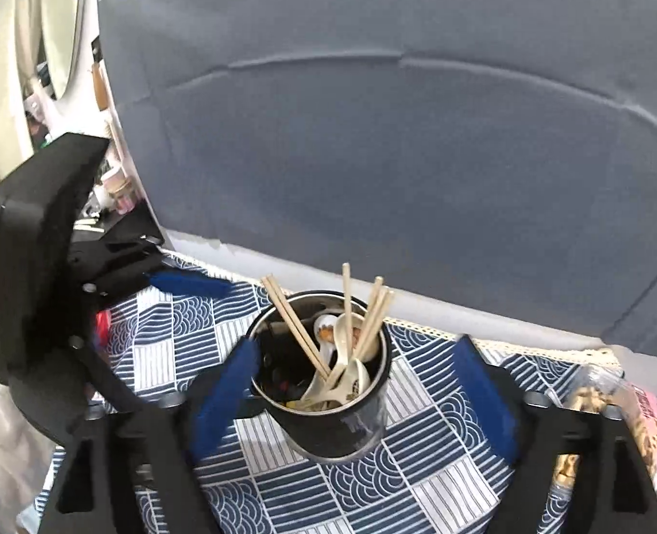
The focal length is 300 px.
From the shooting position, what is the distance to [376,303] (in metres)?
0.200

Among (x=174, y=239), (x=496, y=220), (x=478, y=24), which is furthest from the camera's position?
(x=174, y=239)

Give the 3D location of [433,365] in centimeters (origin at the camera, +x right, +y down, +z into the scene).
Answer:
(12.6, 12.1, 33.4)

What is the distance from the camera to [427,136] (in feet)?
0.822

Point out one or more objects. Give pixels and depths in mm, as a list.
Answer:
- black metal utensil cup (337, 428): 180 mm
- grey backdrop (400, 133): 262 mm

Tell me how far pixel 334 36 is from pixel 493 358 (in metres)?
0.409

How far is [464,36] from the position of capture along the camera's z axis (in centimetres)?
17.1

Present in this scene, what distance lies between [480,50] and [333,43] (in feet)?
0.446

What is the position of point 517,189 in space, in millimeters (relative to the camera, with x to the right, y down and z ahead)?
(182, -75, 239)

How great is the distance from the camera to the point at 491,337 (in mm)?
353

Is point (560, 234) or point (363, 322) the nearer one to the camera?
point (363, 322)

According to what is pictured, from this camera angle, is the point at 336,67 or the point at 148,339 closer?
the point at 336,67

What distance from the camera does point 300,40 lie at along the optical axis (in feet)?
0.766

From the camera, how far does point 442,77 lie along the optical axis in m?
0.206

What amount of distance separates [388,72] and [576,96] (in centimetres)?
17.2

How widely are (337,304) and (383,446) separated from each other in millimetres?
173

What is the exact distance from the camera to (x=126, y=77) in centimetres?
36.3

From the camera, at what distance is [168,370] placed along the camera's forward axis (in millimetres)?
359
